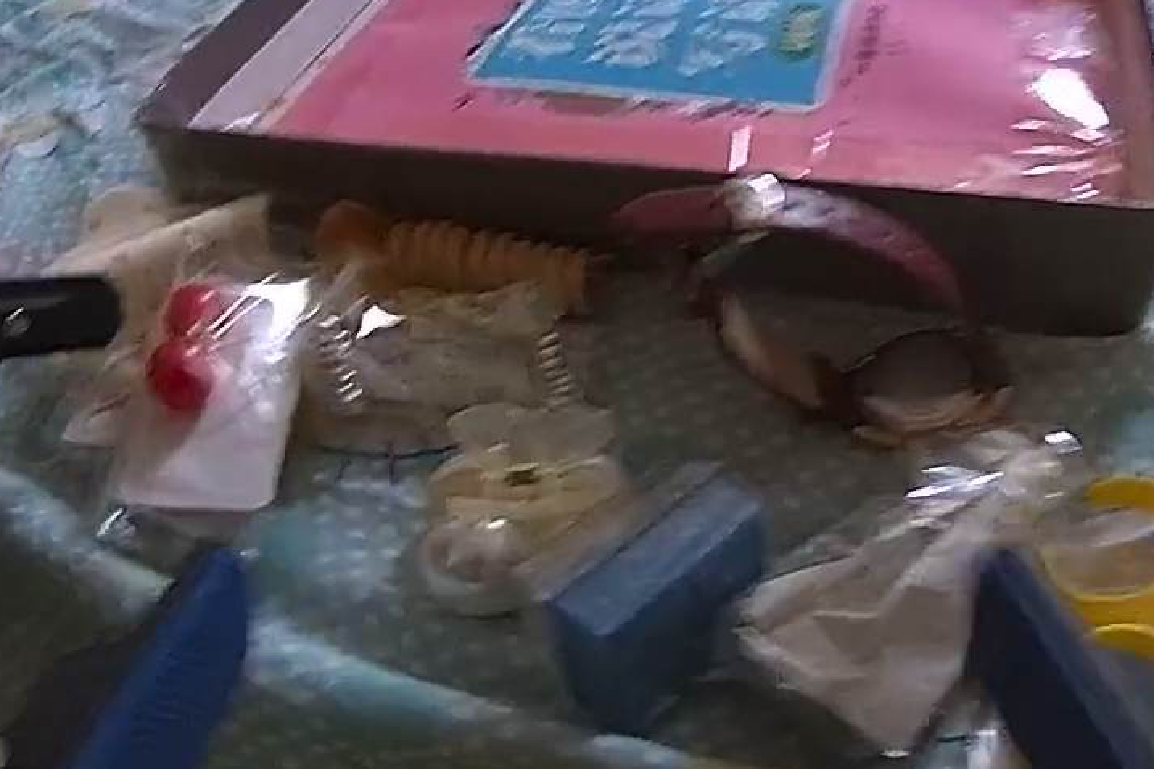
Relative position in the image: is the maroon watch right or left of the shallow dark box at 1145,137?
Left
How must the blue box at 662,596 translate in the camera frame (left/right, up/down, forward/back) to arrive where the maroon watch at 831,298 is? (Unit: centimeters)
4.6 centimetres right / 4.9 centimetres up / 8.3 centimetres forward
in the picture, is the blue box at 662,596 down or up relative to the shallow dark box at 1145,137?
Down
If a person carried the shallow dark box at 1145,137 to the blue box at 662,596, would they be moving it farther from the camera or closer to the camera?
Closer
